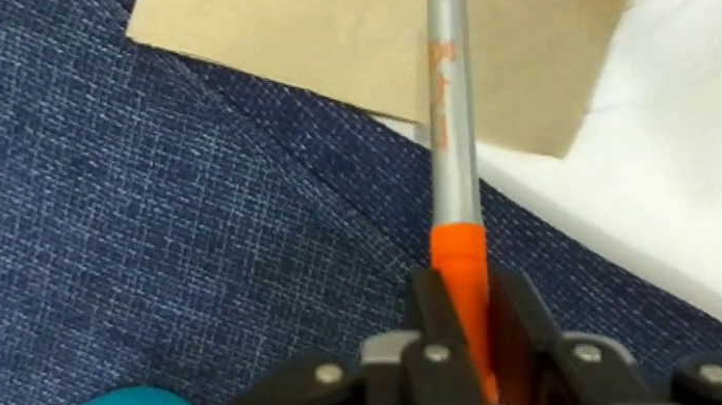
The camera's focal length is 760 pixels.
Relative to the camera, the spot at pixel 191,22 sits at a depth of 27.1 cm.
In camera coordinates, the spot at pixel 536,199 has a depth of 29.1 cm.
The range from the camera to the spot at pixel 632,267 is 29.3 cm.
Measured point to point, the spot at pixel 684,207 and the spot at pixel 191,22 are 19.3 cm apart.
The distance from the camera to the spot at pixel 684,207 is 29.1 cm.
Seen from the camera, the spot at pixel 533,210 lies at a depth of 29.1 cm.
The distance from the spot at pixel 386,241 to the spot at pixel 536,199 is 5.8 cm.
